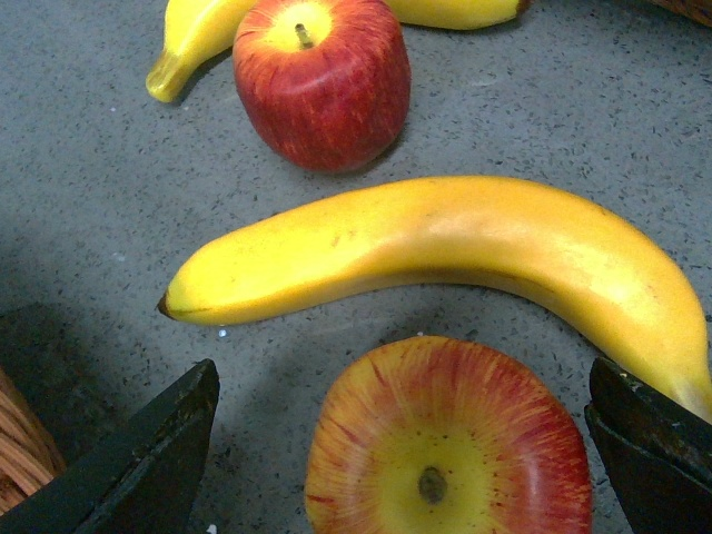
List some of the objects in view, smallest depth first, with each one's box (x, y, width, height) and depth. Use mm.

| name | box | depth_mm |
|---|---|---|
| red apple | [305, 336, 287, 198] | 92 |
| yellow banana | [159, 176, 553, 246] | 138 |
| red apple | [233, 0, 178, 172] | 150 |
| yellow banana | [146, 0, 110, 102] | 229 |

